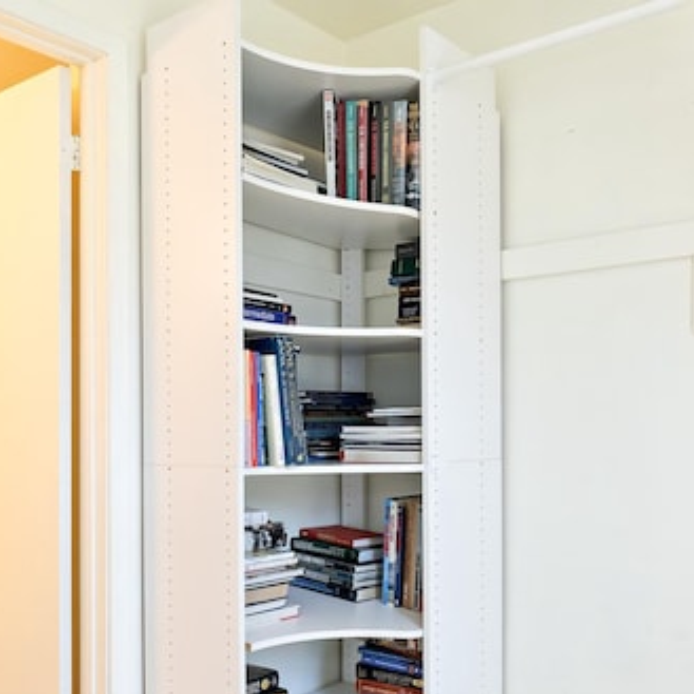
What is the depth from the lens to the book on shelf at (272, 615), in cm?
209.8
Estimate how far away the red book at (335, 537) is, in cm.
244.5
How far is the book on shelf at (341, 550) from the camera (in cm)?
239.1
